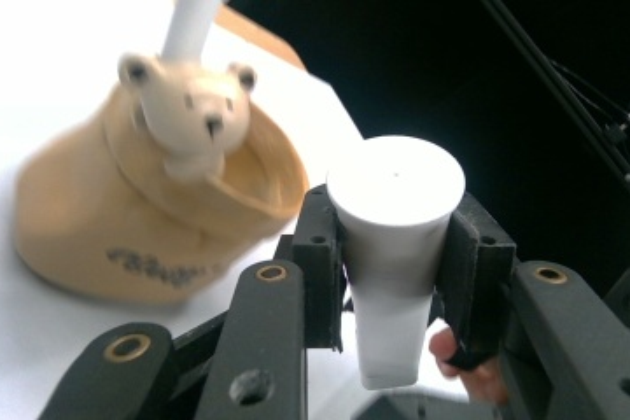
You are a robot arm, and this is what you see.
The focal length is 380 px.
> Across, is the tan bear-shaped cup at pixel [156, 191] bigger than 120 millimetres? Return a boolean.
False
